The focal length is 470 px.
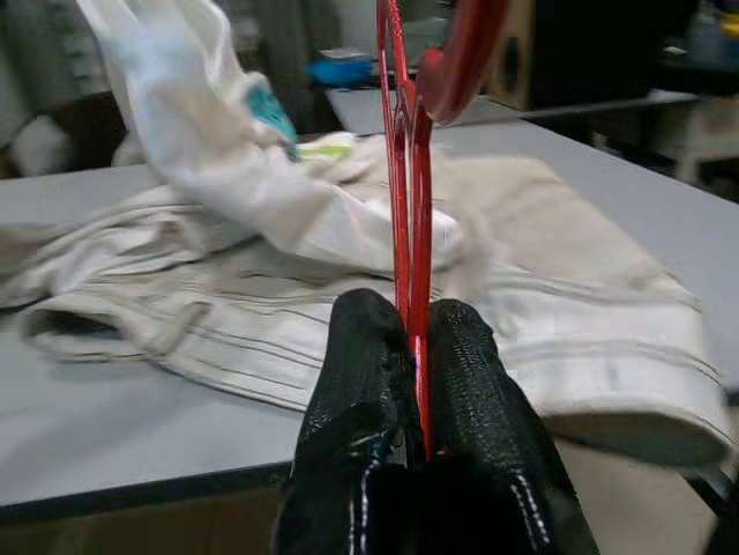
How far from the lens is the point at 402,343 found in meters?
0.078

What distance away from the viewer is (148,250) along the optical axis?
1.205 feet

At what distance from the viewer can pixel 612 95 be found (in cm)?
85.4

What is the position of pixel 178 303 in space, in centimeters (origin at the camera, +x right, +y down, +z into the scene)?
(-12.6, 1.9, 31.6)

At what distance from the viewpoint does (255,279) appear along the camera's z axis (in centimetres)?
34.4

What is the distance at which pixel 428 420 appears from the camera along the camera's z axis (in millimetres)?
68

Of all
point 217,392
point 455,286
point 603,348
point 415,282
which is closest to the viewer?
point 415,282

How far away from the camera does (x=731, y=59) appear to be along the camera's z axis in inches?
34.32

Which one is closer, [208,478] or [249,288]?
[208,478]

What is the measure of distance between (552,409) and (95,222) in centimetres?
35.9

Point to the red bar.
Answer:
[405,172]

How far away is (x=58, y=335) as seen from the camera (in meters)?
0.316

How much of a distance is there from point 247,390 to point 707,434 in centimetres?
21.9

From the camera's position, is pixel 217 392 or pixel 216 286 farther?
pixel 216 286

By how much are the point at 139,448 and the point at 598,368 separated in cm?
22.4

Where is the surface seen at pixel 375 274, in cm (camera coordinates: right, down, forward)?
(0.7, -0.1, 32.8)

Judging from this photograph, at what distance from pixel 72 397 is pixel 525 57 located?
0.846 m

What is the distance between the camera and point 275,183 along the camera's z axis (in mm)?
300
